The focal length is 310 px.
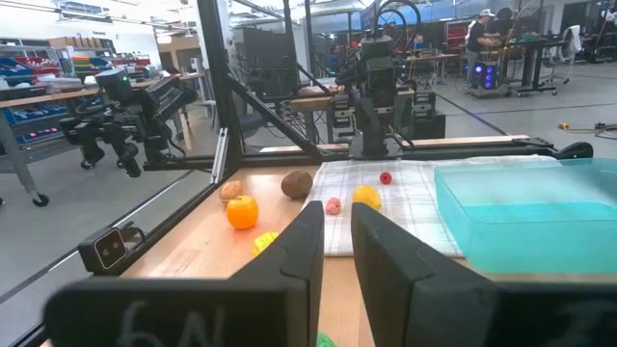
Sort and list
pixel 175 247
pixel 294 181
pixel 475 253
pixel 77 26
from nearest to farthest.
pixel 475 253 < pixel 175 247 < pixel 294 181 < pixel 77 26

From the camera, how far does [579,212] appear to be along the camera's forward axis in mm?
445

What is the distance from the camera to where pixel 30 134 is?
133.05 inches

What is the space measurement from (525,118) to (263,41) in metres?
3.29

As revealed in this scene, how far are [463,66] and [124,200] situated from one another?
493.8 cm

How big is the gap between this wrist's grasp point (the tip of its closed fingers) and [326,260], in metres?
0.32

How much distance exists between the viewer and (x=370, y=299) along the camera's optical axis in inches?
3.52

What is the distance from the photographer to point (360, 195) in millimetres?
508

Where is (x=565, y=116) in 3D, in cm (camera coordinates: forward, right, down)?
(360.2, 300.8, -64.7)

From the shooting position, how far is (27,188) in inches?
119.51

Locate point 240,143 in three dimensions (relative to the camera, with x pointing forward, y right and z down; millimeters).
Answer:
(805, -171, -74)

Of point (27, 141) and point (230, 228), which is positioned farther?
point (27, 141)

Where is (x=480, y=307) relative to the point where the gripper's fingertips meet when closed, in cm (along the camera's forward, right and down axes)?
(-6.9, 1.2, -0.1)

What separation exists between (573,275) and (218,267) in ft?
1.36

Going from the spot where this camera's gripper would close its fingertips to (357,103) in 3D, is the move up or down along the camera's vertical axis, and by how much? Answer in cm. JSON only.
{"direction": "up", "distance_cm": 14.0}

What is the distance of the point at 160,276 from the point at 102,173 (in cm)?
393.2

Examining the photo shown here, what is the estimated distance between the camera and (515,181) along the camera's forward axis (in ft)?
1.59

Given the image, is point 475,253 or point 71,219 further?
point 71,219

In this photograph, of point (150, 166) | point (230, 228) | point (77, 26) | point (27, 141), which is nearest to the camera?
point (230, 228)

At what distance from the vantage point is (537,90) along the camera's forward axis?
468.3 cm

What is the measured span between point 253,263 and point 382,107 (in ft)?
1.76

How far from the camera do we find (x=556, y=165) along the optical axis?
0.47m

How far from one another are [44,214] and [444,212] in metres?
3.41

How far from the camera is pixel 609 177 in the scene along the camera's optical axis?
0.45 metres

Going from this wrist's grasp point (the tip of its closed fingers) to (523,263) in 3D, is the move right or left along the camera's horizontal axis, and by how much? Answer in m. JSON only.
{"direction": "right", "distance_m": 0.223}

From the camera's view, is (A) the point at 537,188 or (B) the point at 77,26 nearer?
(A) the point at 537,188

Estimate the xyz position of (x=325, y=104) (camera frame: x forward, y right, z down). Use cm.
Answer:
(196.1, 11.4, -42.0)
